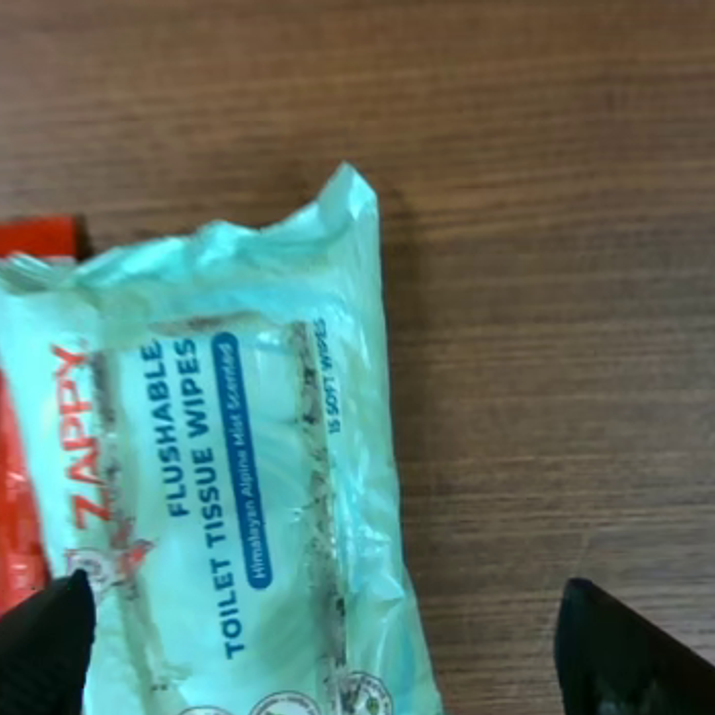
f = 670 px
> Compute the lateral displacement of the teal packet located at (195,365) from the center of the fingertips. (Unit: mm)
Should be 23 millimeters to the left.
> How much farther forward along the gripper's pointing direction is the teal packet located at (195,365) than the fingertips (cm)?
About 3.6 centimeters.
